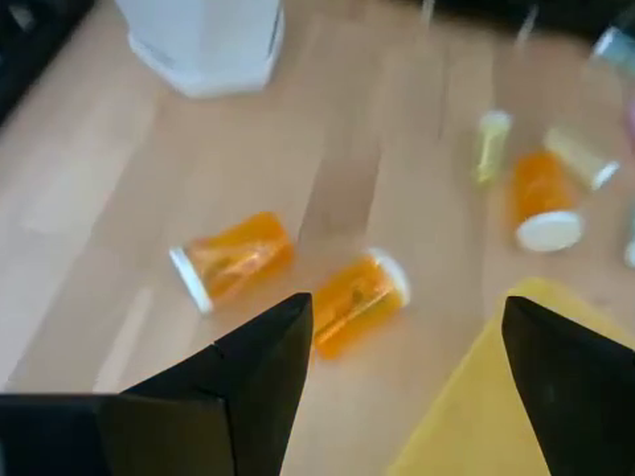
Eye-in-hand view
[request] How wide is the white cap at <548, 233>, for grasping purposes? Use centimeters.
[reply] 4.6 cm wide.
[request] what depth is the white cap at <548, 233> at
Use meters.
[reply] I'd estimate 0.313 m.
